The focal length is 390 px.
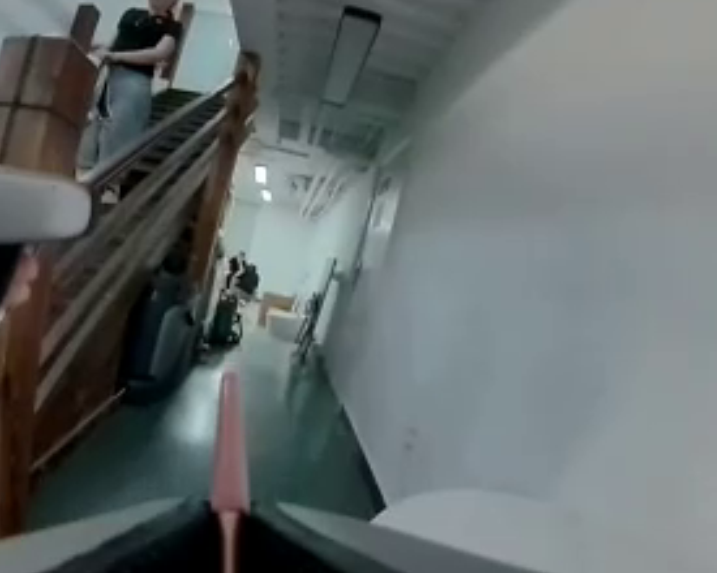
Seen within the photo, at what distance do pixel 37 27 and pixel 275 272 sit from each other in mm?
3400

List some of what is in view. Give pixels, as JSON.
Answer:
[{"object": "thin pink makeup stick", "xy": [230, 438]}]

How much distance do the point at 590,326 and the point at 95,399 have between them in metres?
1.92

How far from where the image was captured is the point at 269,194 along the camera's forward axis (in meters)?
4.42

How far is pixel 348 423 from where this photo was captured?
295.3 centimetres

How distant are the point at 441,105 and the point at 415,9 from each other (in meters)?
0.64

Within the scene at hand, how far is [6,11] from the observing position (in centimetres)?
162.4

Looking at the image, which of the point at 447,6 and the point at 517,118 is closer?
the point at 517,118

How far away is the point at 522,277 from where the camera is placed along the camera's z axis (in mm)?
1335

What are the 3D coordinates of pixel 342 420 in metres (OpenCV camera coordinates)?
(-0.089, 1.027, 2.960)

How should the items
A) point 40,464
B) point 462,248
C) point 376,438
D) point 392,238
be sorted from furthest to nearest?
1. point 392,238
2. point 376,438
3. point 462,248
4. point 40,464

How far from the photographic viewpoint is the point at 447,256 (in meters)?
1.98

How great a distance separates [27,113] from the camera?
21.42 inches

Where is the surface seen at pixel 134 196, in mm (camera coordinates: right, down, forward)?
(-803, -348, 1264)

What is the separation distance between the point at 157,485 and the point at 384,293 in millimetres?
1971

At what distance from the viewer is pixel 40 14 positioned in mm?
1966

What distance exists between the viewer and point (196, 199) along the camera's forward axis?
268.5 cm

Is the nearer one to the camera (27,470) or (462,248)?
(27,470)
